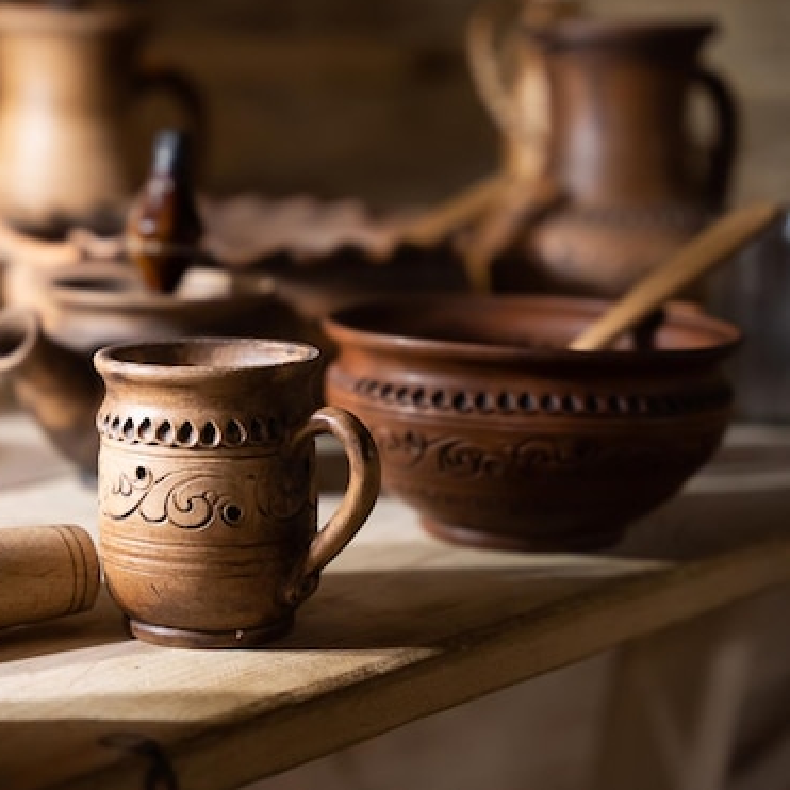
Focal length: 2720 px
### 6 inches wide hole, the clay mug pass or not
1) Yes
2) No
1) Yes

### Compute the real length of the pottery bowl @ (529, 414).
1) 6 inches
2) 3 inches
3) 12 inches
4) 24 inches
1) 6 inches

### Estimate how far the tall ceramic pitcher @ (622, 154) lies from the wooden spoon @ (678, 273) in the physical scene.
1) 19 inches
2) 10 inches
2) 10 inches

